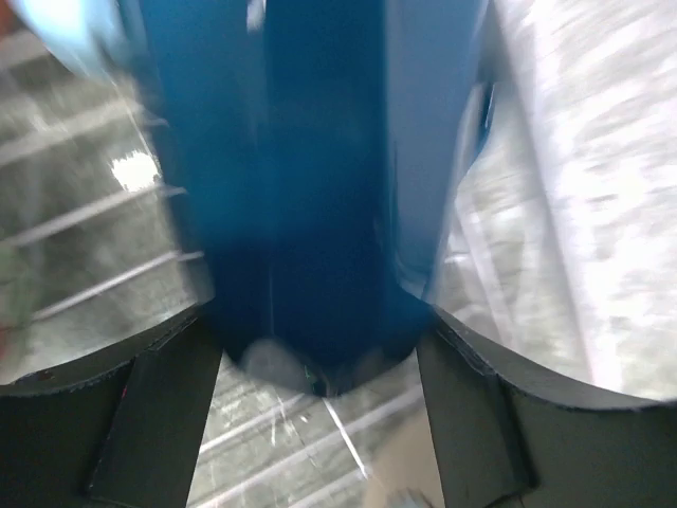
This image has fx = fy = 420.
**The dark blue mug at 307,159 sideways from the fingers: how far? Report lengths in mm.**
2 left

**How far forward of the tool tip is the dark blue mug at 307,159, along the tool axis? Report lengths in mm.**
6

